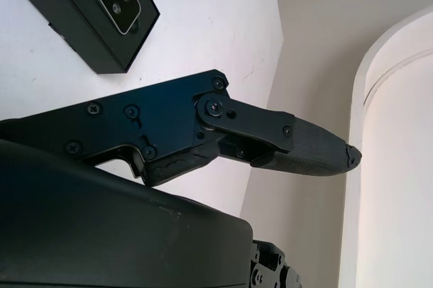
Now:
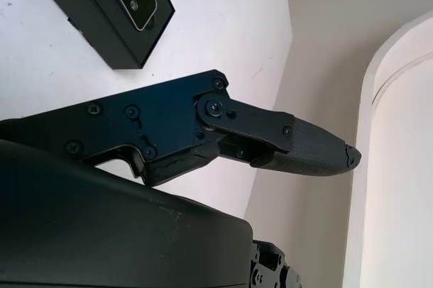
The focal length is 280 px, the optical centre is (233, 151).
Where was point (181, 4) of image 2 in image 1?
[167, 7]
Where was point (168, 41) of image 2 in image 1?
[155, 45]
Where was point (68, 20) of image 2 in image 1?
[49, 25]
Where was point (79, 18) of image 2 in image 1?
[60, 23]
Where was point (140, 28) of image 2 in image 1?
[124, 32]
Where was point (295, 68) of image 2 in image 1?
[287, 69]
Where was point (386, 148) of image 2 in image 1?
[379, 147]
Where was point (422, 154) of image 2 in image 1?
[415, 152]
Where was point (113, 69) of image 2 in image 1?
[97, 73]
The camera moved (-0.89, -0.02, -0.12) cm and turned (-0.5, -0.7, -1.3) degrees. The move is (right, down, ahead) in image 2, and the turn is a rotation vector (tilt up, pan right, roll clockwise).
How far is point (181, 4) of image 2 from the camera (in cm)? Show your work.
Same point in image 1: (167, 7)
Lens distortion: small
Without the rotation = (167, 7) rotated by (0.5, 0.7, 1.3) degrees = (174, 3)
Parallax in x = 174 - 181 = -7 px, too small to triangulate
Depth by eye ≈ 36.6 cm
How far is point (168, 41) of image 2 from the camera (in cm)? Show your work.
Same point in image 1: (155, 45)
Lens distortion: small
Without the rotation = (155, 45) rotated by (0.5, 0.7, 1.3) degrees = (161, 41)
Parallax in x = 161 - 168 = -7 px, too small to triangulate
Depth by eye ≈ 34.9 cm
